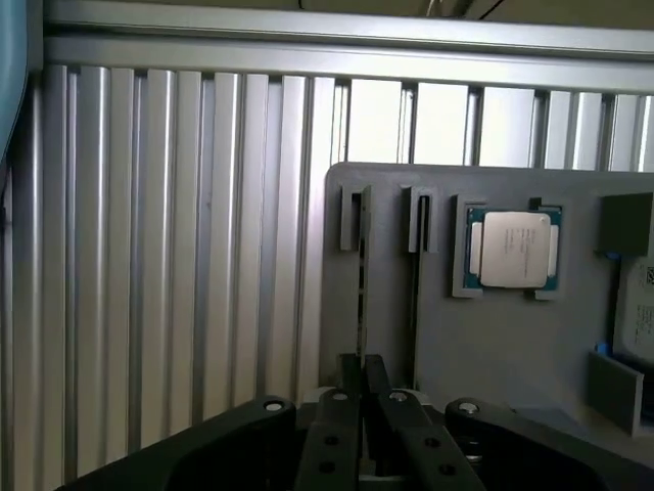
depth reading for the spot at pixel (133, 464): 8 centimeters
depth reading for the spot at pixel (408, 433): 9 centimeters
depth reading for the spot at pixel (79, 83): 24 centimeters
